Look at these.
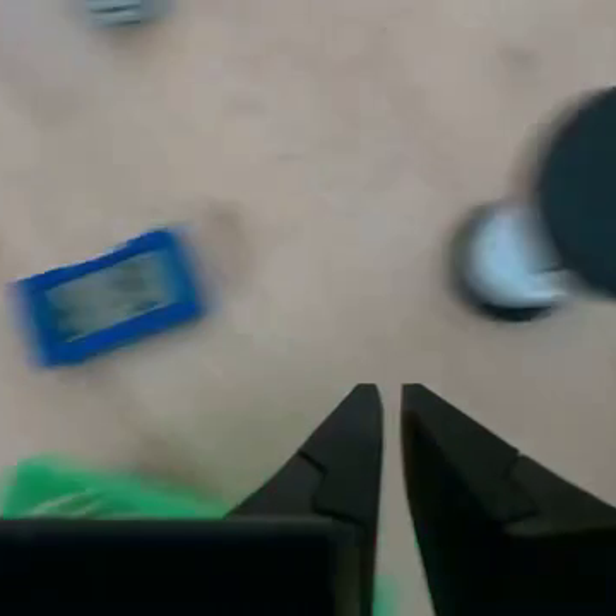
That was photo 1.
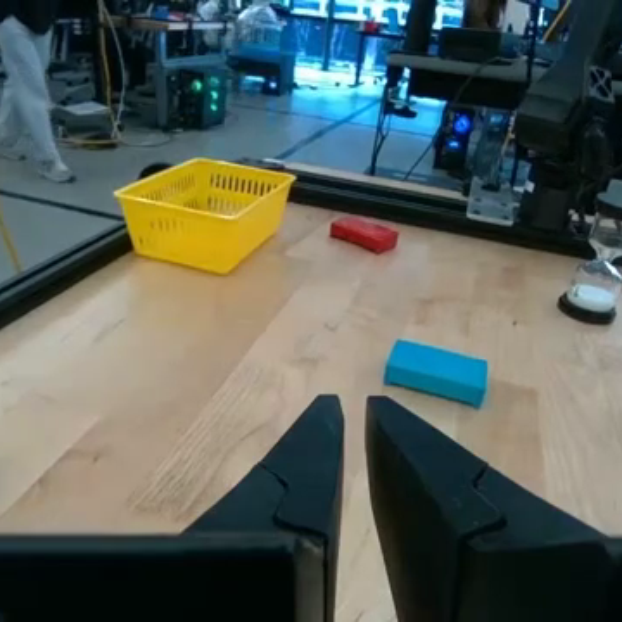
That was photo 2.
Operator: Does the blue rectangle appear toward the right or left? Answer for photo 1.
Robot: left
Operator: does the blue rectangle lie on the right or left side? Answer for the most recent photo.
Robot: right
